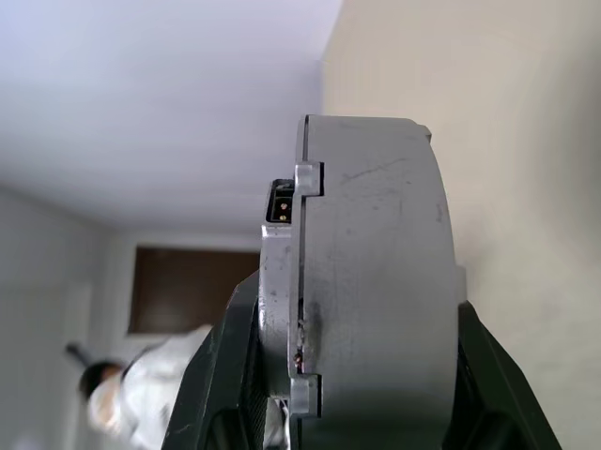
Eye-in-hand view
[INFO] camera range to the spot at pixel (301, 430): 62 millimetres
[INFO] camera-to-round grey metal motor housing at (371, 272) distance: 62 millimetres
